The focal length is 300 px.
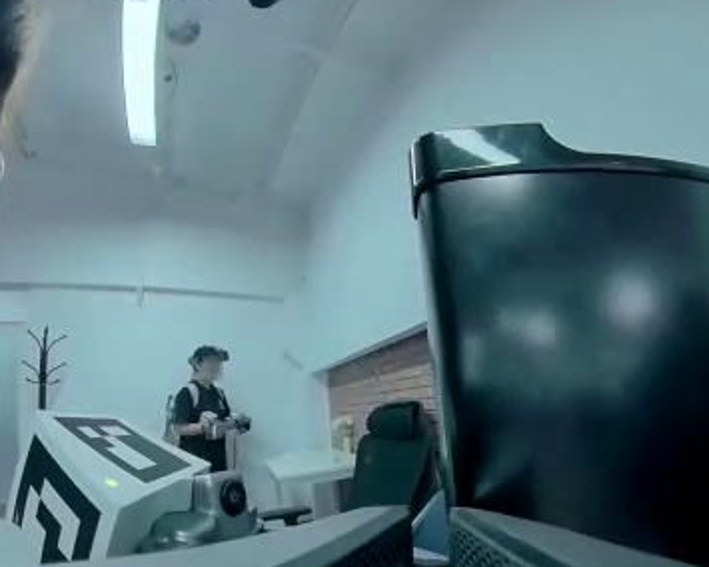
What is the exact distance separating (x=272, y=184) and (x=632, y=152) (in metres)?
2.934

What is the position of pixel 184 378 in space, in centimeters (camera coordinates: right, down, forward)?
(-142.3, 70.3, 234.1)

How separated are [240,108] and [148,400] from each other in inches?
91.80

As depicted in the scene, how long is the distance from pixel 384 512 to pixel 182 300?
2913mm

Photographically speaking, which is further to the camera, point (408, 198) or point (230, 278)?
point (230, 278)

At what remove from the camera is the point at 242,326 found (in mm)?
2701

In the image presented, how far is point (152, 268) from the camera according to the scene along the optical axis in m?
2.572

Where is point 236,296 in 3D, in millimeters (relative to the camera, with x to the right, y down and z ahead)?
(-1066, 91, 2776)

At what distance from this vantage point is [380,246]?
171.8cm

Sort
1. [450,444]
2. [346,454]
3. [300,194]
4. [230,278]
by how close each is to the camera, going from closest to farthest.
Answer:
1. [450,444]
2. [346,454]
3. [230,278]
4. [300,194]

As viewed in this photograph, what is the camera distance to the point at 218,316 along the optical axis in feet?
8.715

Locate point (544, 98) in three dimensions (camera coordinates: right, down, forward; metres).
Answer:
(0.571, -0.647, 0.835)

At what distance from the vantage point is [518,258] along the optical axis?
10.9 centimetres

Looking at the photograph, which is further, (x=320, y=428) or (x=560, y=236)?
(x=320, y=428)

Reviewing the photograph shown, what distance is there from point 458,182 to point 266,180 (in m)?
3.296

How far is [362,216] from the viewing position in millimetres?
2004

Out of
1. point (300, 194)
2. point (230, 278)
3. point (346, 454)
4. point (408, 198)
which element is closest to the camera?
point (408, 198)

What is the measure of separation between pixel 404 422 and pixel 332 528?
4.144ft

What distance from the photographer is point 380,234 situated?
5.689 ft

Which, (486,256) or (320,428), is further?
(320,428)

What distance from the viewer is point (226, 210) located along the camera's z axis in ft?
10.001

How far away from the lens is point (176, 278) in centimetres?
262.8

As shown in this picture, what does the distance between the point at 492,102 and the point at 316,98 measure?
1519 millimetres
